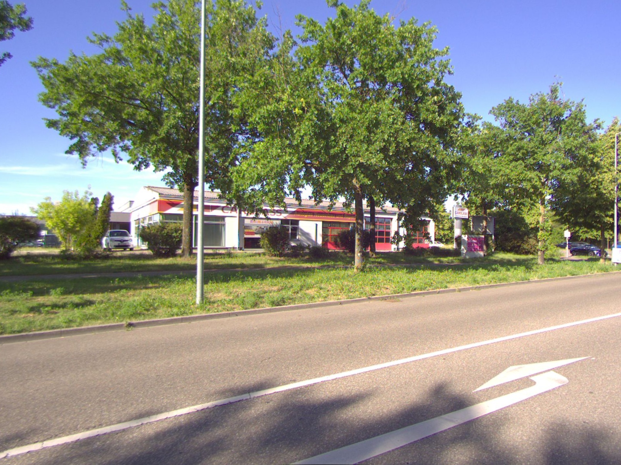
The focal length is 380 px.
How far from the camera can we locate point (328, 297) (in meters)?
10.2

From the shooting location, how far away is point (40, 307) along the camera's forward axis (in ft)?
25.2

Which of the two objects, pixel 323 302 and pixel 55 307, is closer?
pixel 55 307

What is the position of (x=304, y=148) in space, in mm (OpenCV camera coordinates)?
(-173, -2431, 11563)

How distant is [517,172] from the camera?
19.3 meters

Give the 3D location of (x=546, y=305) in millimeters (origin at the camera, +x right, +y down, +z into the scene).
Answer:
(5842, 1729, 9238)

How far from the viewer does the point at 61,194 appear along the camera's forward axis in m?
26.2

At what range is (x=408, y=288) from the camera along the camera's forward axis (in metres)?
11.8

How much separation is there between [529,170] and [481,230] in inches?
456

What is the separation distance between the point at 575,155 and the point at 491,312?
1641cm

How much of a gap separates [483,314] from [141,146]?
13.4 m

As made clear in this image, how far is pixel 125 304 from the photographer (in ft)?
27.1

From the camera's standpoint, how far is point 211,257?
65.1ft

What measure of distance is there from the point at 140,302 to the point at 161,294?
3.46 ft

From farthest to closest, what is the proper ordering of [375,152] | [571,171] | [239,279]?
[571,171]
[239,279]
[375,152]

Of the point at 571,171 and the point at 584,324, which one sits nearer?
the point at 584,324

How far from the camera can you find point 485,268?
53.8 ft

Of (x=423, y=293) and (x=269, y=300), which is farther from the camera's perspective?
(x=423, y=293)

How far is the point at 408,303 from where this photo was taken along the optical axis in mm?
9508

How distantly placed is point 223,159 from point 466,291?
1012 centimetres

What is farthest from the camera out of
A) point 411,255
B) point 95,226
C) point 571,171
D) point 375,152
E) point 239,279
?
point 95,226

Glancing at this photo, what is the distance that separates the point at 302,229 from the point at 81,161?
18629mm

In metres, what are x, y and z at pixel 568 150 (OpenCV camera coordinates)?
(13.11, -4.03, 18.96)
